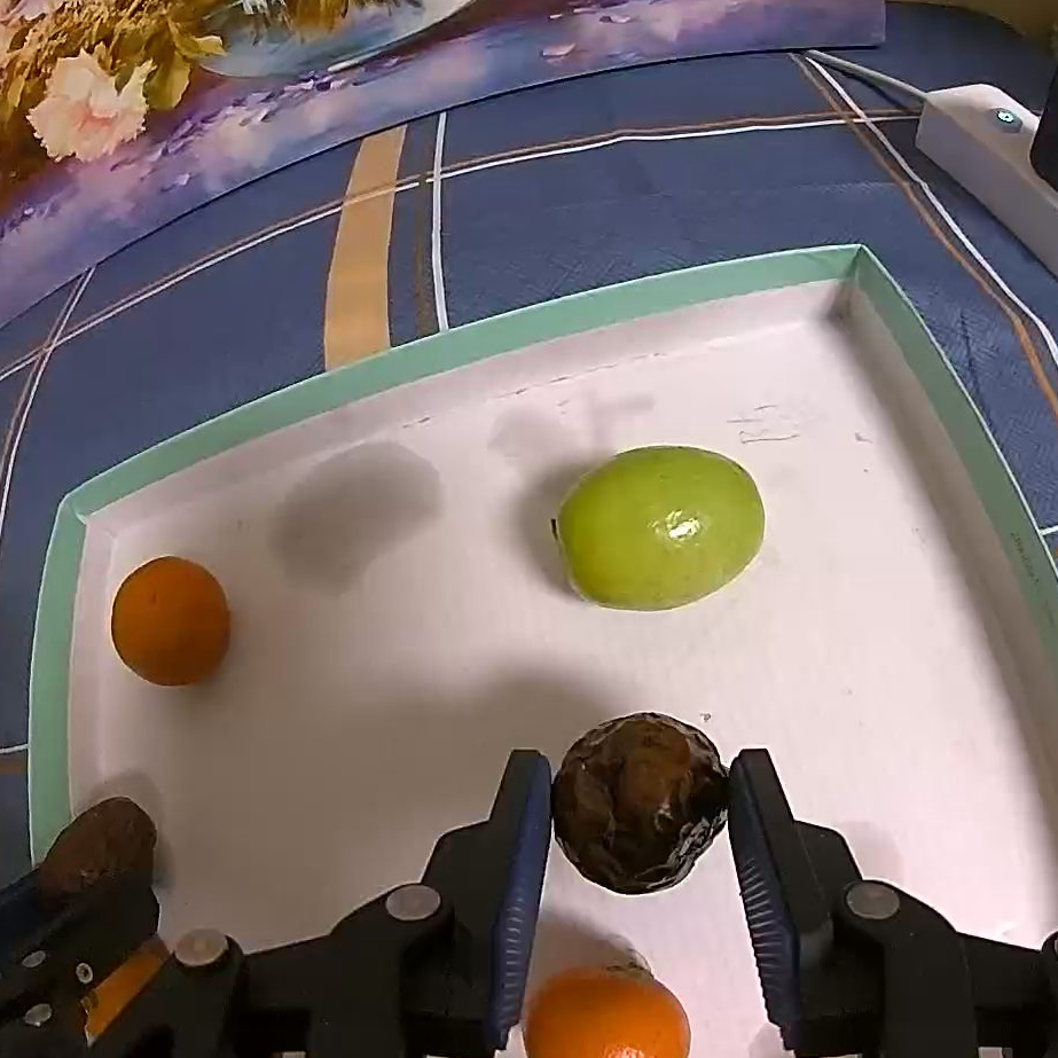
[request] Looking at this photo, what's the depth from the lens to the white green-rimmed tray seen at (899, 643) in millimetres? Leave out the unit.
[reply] 173
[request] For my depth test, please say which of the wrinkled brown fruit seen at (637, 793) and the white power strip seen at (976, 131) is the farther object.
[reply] white power strip
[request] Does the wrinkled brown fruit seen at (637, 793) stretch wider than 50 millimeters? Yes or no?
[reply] no
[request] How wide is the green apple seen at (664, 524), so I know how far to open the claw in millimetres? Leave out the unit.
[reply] 47
